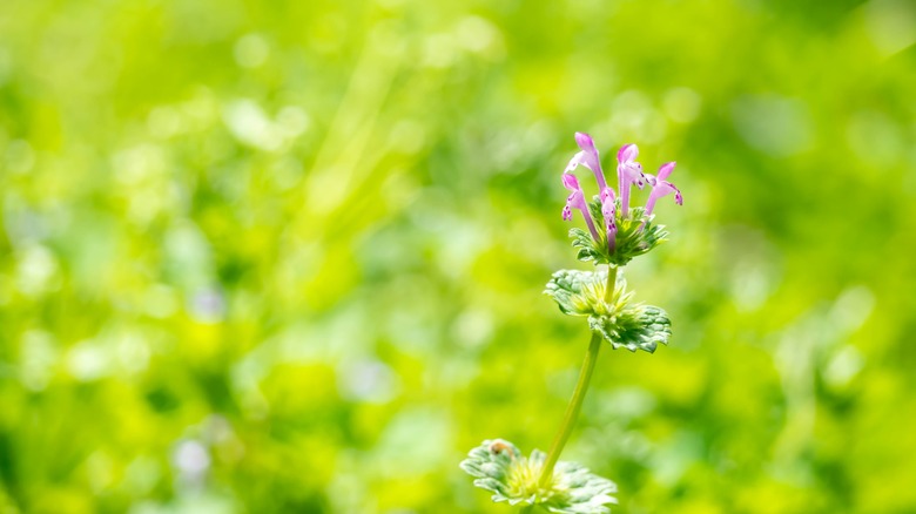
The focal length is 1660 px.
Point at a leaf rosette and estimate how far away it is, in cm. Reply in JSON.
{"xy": [611, 310], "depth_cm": 31.6}
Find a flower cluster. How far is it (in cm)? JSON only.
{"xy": [615, 204], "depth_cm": 31.6}
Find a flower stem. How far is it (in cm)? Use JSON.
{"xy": [571, 410], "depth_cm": 31.1}
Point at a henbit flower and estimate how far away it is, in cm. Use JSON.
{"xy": [628, 174], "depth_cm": 31.5}
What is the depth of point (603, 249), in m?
0.310
